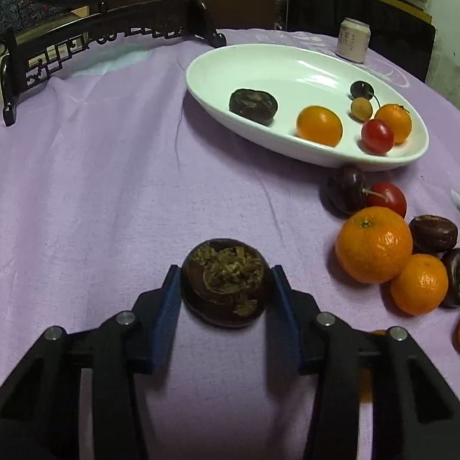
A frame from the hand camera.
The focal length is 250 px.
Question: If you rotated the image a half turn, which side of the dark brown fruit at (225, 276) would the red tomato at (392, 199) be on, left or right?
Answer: left

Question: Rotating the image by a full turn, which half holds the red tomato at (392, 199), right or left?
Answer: right

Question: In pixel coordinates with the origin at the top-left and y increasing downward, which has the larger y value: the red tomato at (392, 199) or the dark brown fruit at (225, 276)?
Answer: the dark brown fruit

